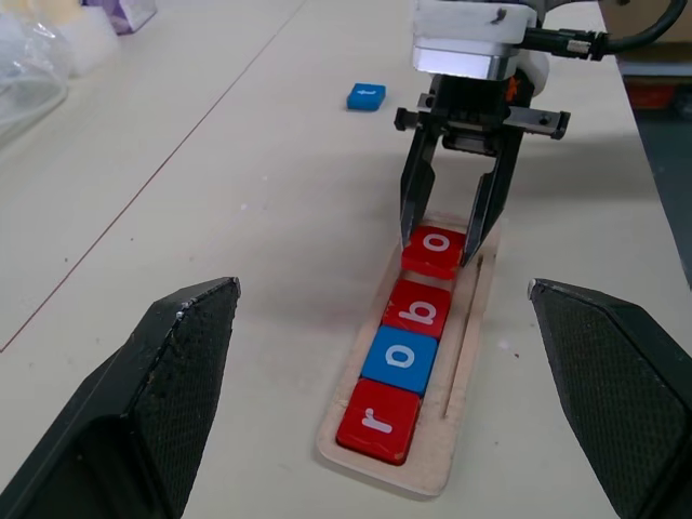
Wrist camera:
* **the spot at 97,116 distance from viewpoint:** 423 millimetres
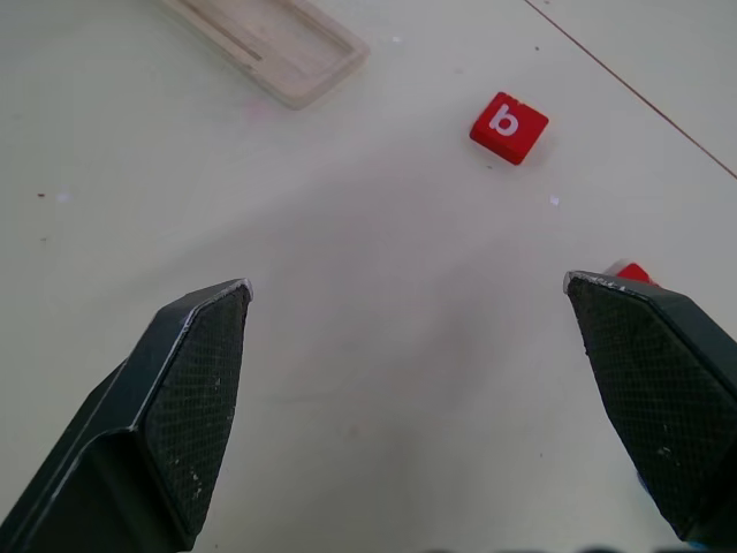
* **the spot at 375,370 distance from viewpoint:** 175 millimetres
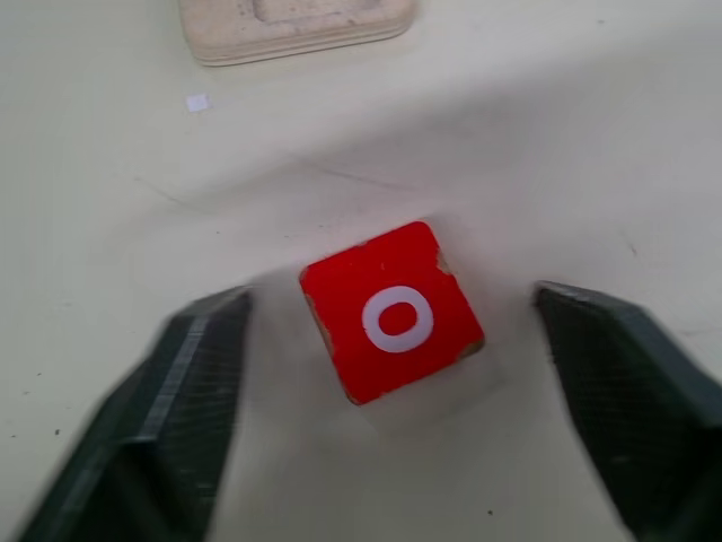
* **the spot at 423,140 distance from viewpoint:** 114 millimetres
